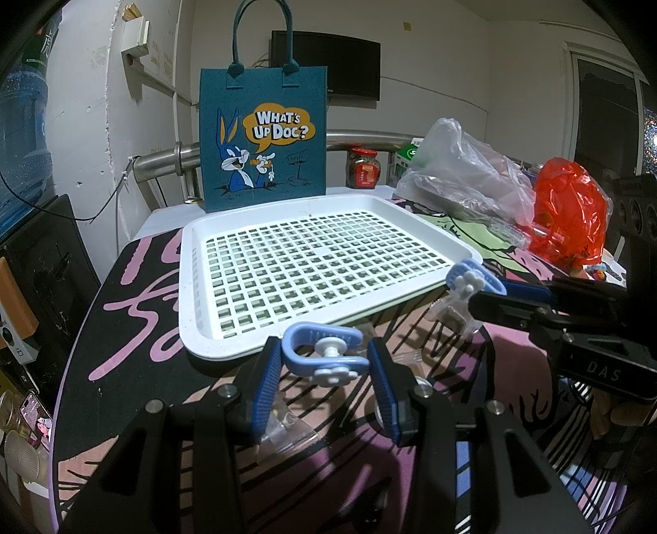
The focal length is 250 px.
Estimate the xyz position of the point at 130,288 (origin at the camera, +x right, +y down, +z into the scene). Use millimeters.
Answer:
(-237, 13, 239)

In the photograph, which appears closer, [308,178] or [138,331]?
[138,331]

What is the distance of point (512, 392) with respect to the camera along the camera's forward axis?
14.6 cm

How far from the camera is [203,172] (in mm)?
411

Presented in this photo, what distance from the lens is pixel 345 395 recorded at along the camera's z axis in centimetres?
15.9

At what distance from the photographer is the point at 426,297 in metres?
0.25

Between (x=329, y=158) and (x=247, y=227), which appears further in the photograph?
(x=329, y=158)

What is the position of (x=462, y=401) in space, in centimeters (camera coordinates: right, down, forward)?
(10.0, 9.0, 14.9)

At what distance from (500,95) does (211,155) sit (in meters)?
2.76

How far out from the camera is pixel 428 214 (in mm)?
457

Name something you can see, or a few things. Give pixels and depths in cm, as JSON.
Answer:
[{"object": "white lattice tray", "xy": [320, 263], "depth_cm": 27.6}]

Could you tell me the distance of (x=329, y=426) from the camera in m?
0.14

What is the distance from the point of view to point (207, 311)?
0.20 m

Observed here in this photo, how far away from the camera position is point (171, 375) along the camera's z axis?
0.519 feet

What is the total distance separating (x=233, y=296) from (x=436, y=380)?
0.618 ft

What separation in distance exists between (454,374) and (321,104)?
50.5 cm

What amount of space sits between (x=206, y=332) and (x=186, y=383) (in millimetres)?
45

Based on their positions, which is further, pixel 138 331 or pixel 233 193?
pixel 233 193
